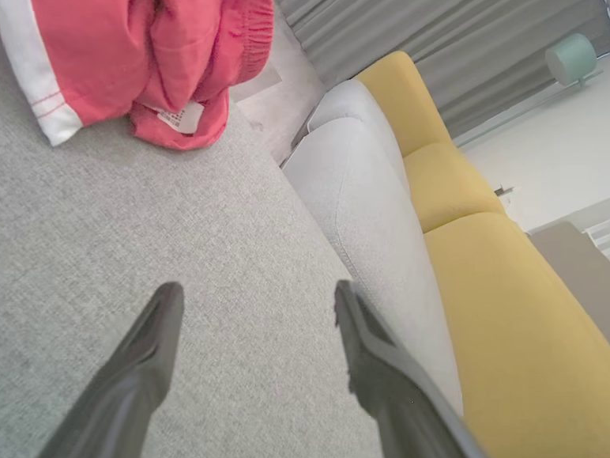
Looking at this photo, what's the depth of the garment at (122, 48)? Answer in mm. Just the number.
156

Which sits further from the lens, pixel (161, 300) or pixel (184, 367)?
pixel (184, 367)

How far from the camera would you say pixel (72, 26) is? Answer in mm. Just the number.
144

Which is nearer to the camera, would you say: pixel (226, 164) or pixel (53, 242)?
pixel (53, 242)

Please tell me the depth of pixel (472, 204) as seen from the camera. Answer in mm. Just the number.
1745

Pixel (498, 386): more than 2300 mm from the lens or not? Write 1 for yes and 0 for no.
0

Could you work out the distance between pixel (184, 367) and the garment at (122, 48)? Answer in mm. Just the number.
137

